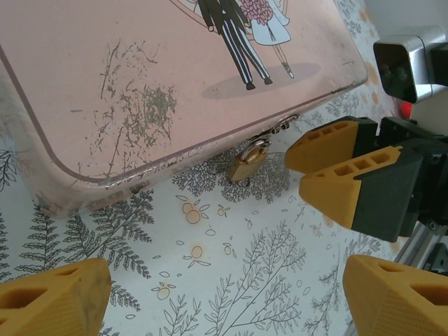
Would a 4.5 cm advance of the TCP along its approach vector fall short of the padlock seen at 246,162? Yes
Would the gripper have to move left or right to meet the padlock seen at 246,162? right
